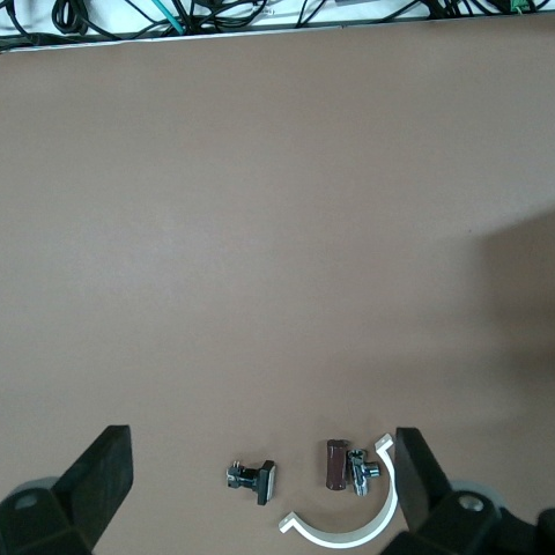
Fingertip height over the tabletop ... 0.466 m
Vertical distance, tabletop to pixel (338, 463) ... 0.020 m
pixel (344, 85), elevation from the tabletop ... 0.000 m
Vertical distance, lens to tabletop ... 0.629 m
